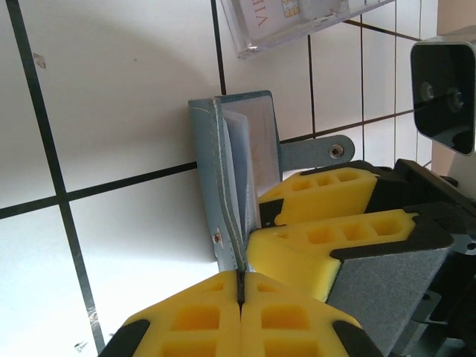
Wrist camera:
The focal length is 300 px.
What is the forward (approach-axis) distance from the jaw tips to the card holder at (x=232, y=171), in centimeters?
1.1

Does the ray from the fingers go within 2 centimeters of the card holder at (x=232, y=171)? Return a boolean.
false

